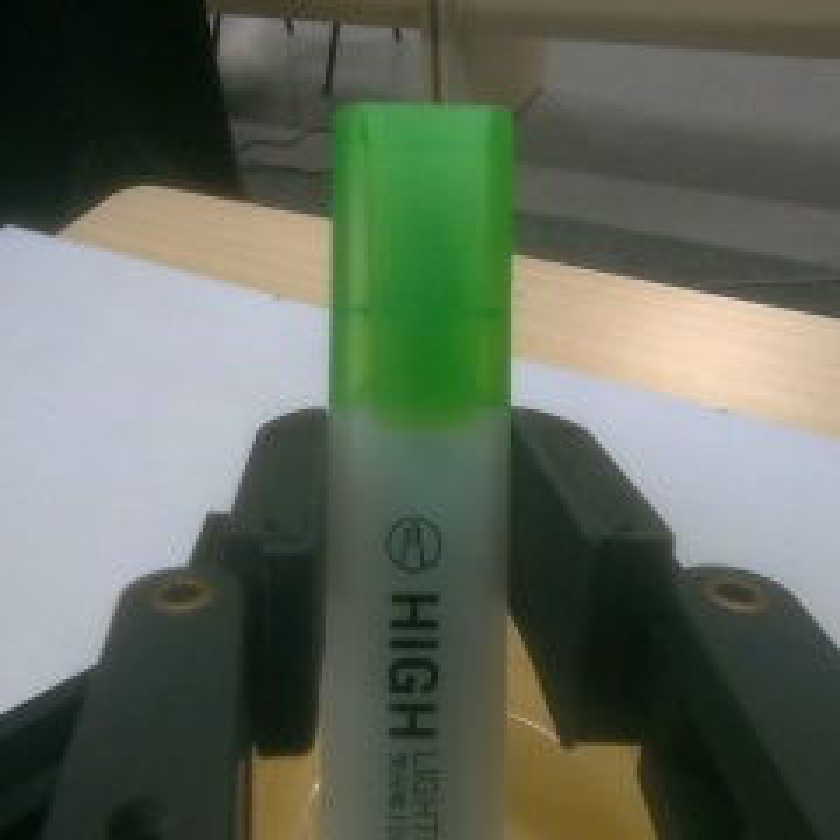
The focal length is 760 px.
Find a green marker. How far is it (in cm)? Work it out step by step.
Position in the image: (425, 155)
Endpoints: (330, 471), (505, 474)
Size in pixels = sqrt((505 - 330)^2 + (474 - 471)^2) = 175 px
Actual size: about 1.9 cm
Distance from the camera = focal length * actual size / size in pixels = 760 * 1.9 / 175 = 8.3 cm
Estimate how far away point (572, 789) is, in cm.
19.1
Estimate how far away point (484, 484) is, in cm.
8.3
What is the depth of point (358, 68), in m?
2.311
